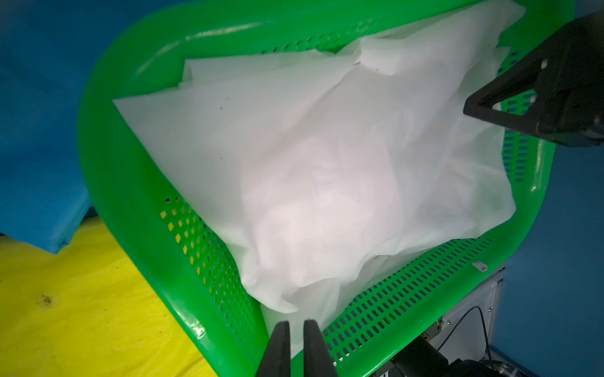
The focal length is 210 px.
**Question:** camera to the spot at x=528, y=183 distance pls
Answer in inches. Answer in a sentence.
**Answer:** The spot at x=528, y=183 is at a depth of 9.9 in.

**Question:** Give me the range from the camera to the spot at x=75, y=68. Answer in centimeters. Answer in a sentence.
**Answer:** The z-distance from the camera to the spot at x=75, y=68 is 12.4 cm.

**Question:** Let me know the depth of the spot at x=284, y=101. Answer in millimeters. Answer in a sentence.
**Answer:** The distance from the camera to the spot at x=284, y=101 is 126 mm.

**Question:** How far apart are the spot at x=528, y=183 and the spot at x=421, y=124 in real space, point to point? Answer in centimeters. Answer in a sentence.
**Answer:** The 3D distance between the spot at x=528, y=183 and the spot at x=421, y=124 comes to 18.3 cm.

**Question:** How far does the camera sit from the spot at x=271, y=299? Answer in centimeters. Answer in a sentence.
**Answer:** The camera is separated from the spot at x=271, y=299 by 17.0 cm.

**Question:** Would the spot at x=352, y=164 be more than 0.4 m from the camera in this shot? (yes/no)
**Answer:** No

